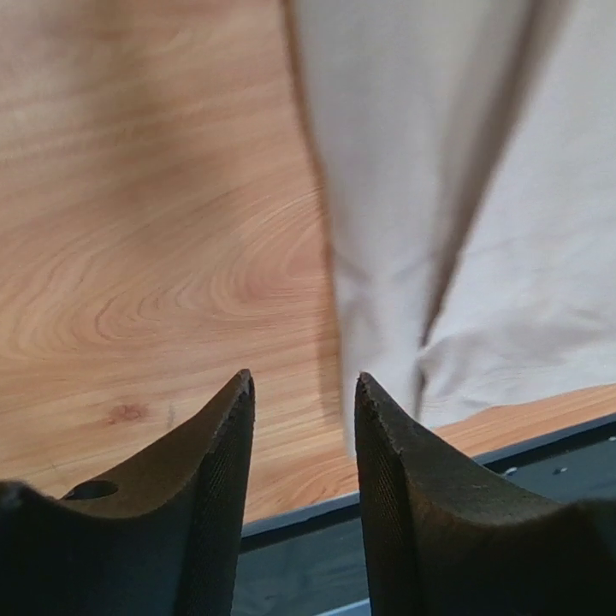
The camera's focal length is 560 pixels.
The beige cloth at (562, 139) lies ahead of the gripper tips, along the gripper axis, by 9.4 cm.
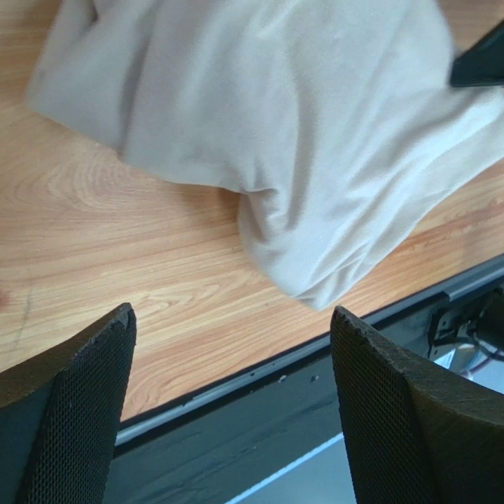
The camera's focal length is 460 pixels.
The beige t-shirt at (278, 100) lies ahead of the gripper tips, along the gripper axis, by 10.1 cm.
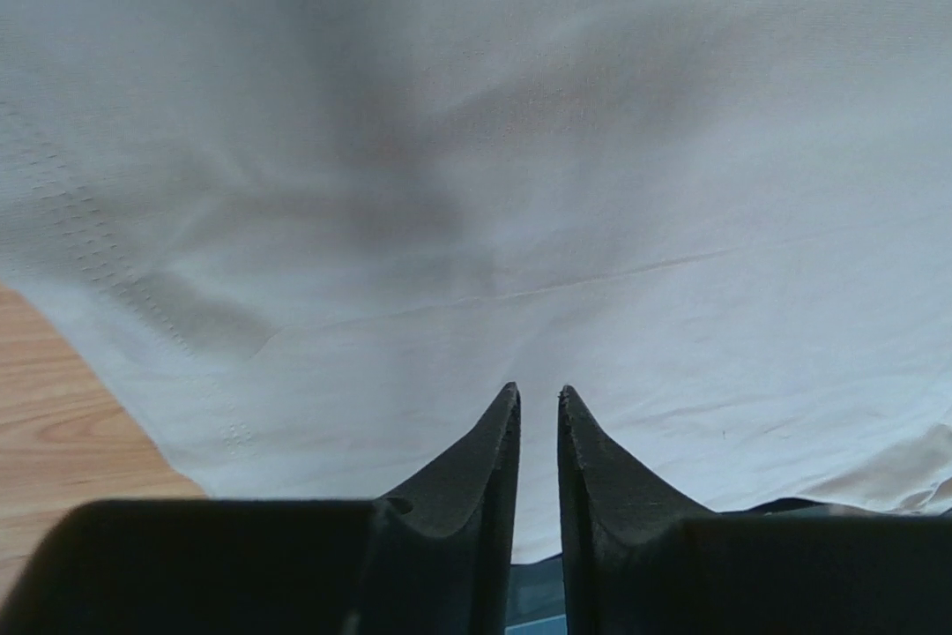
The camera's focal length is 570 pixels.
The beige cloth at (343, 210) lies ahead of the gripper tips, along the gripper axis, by 3.1 cm.
